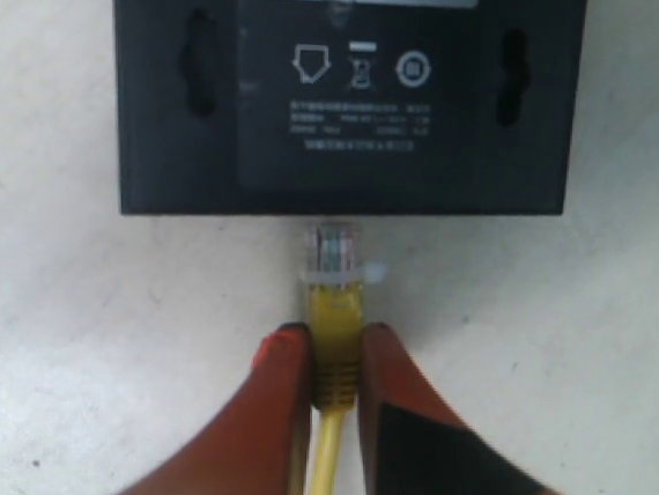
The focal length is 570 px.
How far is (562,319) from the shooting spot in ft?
0.482

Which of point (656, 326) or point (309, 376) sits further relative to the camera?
point (656, 326)

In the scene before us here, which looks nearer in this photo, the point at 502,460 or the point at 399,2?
the point at 502,460

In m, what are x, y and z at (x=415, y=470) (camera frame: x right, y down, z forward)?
(0.010, 0.027, 0.070)

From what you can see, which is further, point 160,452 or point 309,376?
point 160,452

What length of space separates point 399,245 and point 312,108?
4.9 centimetres

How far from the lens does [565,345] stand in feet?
0.487

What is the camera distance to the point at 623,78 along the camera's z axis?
0.134 metres

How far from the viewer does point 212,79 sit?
9.3cm

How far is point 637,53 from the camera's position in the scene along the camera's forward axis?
133 millimetres

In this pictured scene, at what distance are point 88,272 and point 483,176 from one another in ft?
0.285

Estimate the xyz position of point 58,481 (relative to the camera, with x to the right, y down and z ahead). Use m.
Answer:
(-0.064, 0.055, 0.139)

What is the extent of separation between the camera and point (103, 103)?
4.67 inches

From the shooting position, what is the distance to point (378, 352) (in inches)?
4.04

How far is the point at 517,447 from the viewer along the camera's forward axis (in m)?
0.154

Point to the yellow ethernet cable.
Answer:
(326, 459)

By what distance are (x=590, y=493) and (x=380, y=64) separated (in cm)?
13.4

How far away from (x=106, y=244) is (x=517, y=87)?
91 millimetres
